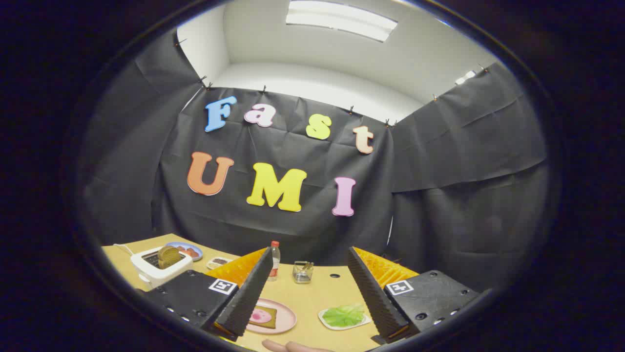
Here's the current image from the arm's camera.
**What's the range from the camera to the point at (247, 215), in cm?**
Somewhere near 87.1cm.

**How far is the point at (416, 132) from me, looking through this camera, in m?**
Roughly 0.967m from the viewpoint.

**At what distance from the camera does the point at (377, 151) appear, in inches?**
46.4in, roughly.

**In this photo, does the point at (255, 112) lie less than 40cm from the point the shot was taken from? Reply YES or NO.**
NO

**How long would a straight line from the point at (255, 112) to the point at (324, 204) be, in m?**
Roughly 0.943m in a straight line.

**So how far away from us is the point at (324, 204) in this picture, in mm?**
That's 1020mm.

